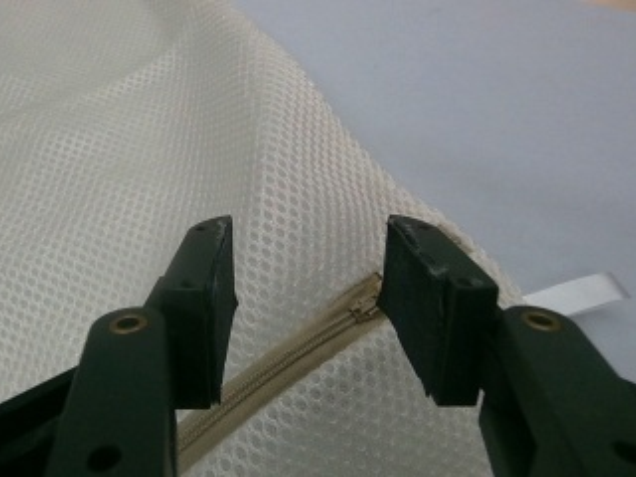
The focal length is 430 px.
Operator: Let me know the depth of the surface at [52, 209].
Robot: ~6.5 inches
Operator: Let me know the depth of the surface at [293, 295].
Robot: ~4.4 inches
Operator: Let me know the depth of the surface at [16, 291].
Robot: ~5.7 inches
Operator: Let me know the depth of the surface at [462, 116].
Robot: ~8.0 inches
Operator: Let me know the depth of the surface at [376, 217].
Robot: ~5.1 inches
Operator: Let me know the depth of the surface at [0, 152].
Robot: ~7.7 inches
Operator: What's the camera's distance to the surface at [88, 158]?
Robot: ~7.4 inches
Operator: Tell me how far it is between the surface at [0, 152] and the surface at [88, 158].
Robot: ~2.0 inches
